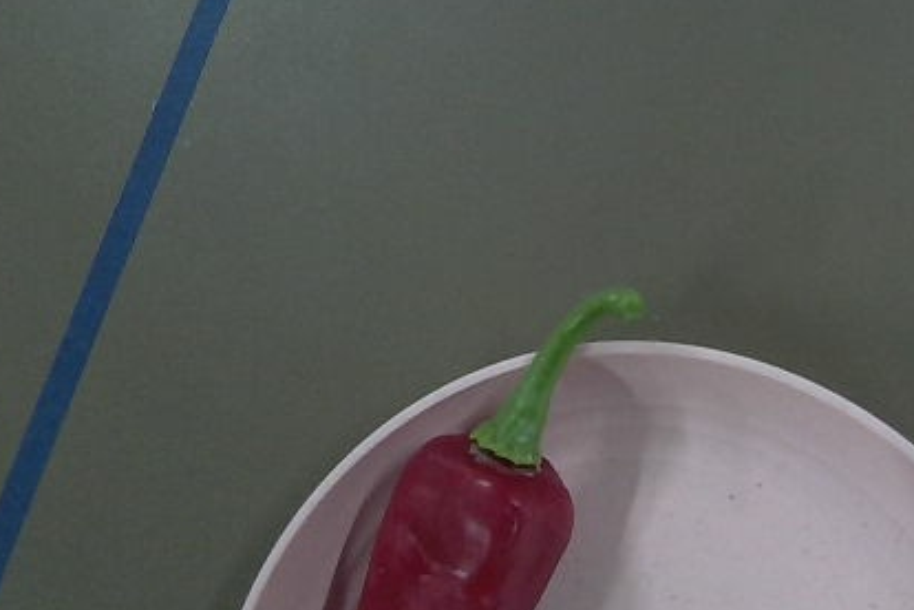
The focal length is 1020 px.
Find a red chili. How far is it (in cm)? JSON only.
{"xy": [475, 524], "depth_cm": 23.2}
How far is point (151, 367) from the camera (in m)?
0.301
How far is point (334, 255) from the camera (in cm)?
30.0
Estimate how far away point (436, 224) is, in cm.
29.6
